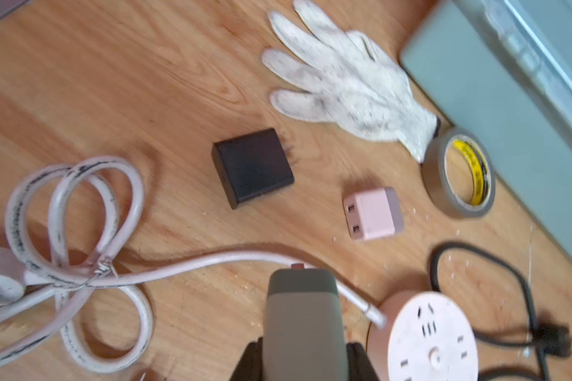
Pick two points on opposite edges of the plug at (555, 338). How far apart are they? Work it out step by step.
Real size ≈ 3.8 cm
Opposite edges: (545, 352), (566, 325)
Apparent size = √((566 - 545)² + (352 - 325)²) = 34 px
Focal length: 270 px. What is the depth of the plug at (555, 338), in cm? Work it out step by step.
Distance from the camera = focal length · real size / apparent size = 270 · 3.8 / 34 = 30.2 cm
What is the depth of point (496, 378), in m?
0.28
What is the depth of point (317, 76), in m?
0.27
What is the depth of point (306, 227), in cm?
24.2
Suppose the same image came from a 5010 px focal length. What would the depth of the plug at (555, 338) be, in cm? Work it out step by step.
Distance from the camera = focal length · real size / apparent size = 5010 · 3.8 / 34 = 559.9 cm
